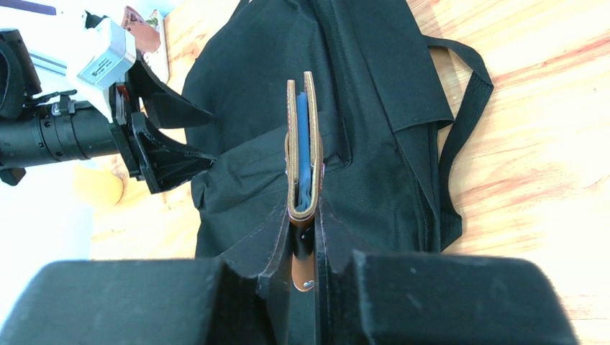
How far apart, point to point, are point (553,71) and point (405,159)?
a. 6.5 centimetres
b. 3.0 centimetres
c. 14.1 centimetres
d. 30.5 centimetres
c.
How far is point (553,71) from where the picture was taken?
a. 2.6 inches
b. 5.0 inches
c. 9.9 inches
c.
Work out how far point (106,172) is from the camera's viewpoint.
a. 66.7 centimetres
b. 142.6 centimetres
a.
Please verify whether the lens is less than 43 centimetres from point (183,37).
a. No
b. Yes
a.
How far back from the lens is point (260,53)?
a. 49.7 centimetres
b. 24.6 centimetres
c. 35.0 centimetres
c.
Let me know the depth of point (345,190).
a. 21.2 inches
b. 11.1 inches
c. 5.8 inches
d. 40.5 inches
b.
